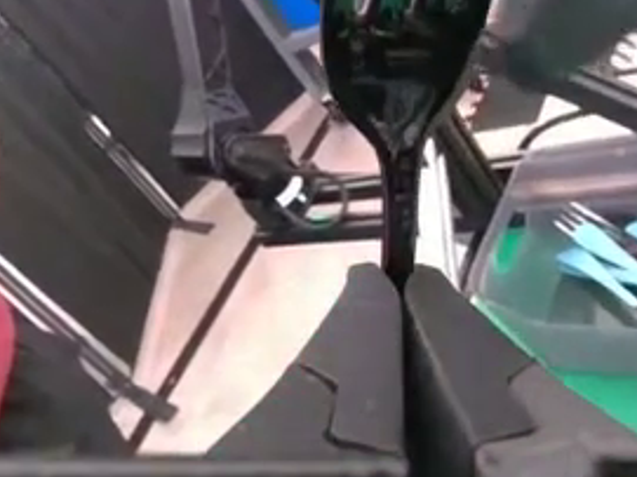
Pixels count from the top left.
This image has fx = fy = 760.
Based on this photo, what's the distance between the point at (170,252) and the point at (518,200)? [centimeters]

My estimate is 243.0 centimeters.

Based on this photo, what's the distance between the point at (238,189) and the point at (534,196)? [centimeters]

My estimate is 30.2 centimeters.

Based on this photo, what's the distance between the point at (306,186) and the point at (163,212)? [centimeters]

My estimate is 221.2 centimeters.

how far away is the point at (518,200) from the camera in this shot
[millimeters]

Approximately 573 millimeters.

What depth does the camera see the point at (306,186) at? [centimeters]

Around 77.2 centimeters.

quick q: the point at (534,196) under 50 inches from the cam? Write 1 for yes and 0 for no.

1

